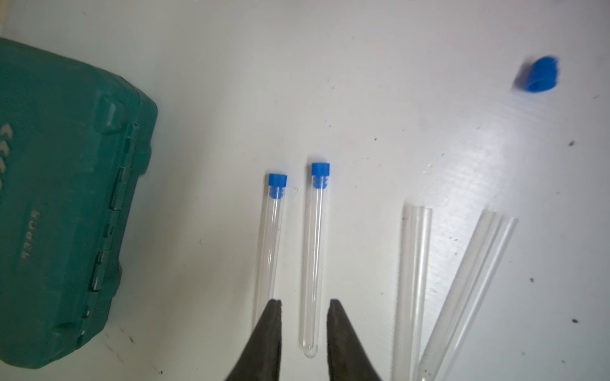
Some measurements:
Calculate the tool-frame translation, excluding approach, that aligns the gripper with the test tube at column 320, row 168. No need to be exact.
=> right 1cm, up 2cm
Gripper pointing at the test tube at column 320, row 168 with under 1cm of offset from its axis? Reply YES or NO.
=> NO
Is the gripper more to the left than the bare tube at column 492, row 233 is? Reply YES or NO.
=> YES
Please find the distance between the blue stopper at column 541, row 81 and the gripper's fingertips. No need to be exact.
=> about 22cm
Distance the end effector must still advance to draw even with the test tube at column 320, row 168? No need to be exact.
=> about 11cm
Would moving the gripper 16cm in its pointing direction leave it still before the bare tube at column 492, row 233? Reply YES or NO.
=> NO
